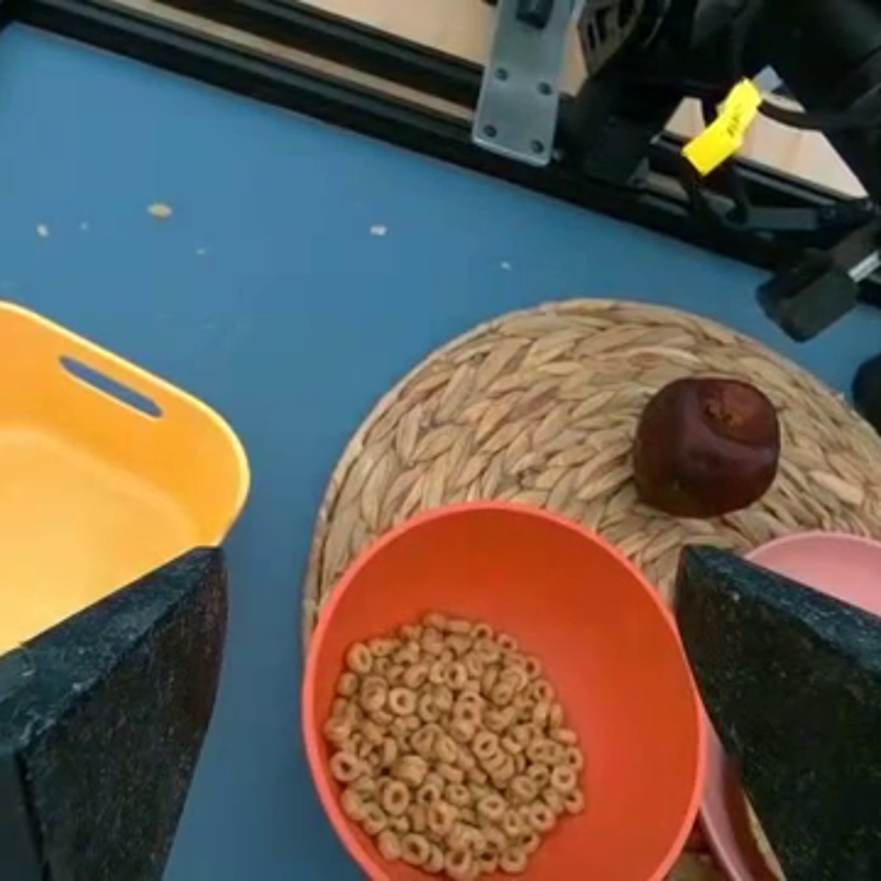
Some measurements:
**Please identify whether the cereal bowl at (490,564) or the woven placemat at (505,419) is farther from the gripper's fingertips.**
the woven placemat

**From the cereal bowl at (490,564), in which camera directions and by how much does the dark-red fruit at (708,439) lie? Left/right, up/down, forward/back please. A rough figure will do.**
right 97 mm; up 52 mm; forward 16 mm

